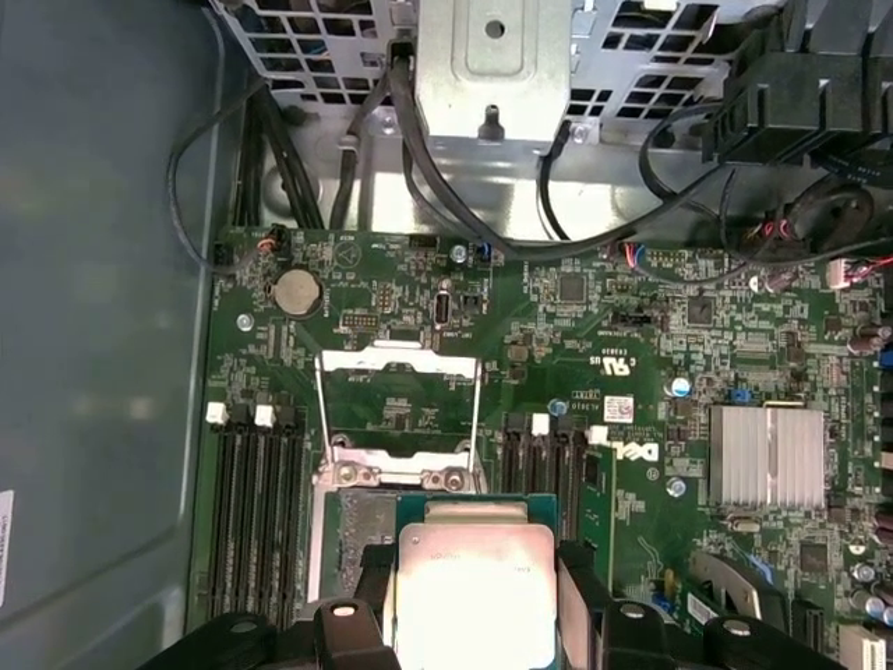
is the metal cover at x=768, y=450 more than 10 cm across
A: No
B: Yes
A

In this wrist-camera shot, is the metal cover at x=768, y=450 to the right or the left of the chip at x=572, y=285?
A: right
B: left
A

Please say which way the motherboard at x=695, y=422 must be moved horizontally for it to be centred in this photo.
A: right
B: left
B

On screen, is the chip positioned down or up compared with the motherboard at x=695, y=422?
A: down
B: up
B

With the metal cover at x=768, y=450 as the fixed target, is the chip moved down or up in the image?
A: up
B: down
B

